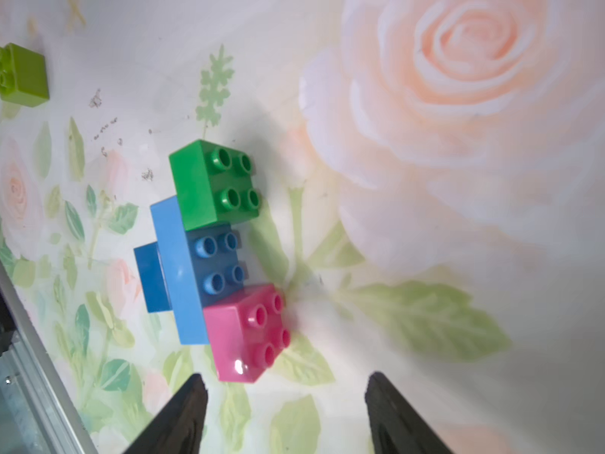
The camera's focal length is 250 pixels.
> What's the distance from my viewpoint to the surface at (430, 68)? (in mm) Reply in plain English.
From the lens, the surface at (430, 68) is about 105mm away.
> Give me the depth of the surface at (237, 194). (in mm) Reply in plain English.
As far as I can tell, the surface at (237, 194) is 117mm from the camera.
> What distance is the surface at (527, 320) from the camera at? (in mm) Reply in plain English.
The z-distance from the camera to the surface at (527, 320) is 100mm.
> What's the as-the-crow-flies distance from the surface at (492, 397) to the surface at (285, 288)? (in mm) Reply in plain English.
A string stretched from the surface at (492, 397) to the surface at (285, 288) would measure 98mm.
